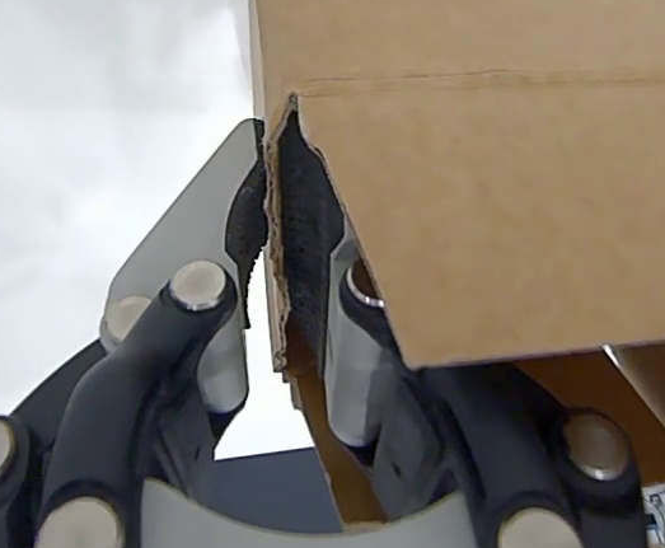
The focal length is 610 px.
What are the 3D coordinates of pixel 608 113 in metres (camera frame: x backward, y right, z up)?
(-0.079, 0.037, 0.021)

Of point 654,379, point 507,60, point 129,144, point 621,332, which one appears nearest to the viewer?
point 621,332

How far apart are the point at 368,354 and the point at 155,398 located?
2.7 cm

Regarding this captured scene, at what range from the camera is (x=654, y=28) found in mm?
90

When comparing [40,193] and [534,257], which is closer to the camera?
[534,257]

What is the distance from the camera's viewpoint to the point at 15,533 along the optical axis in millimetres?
70

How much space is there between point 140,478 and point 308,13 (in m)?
0.066

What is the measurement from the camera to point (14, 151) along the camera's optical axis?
0.649 ft

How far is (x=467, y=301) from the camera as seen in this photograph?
0.065 meters

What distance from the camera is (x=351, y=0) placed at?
0.092 metres

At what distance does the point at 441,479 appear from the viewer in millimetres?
76

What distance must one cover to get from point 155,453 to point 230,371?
18mm

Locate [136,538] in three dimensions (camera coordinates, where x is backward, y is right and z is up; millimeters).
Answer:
(-63, -19, -25)

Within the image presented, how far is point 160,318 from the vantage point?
8.5 cm

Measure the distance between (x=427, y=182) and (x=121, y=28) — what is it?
0.127 m

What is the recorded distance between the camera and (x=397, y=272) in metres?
0.067

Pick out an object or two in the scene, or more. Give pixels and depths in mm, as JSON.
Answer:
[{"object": "small brown carton", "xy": [555, 122], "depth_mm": 78}]

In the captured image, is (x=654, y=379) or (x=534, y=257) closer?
(x=534, y=257)
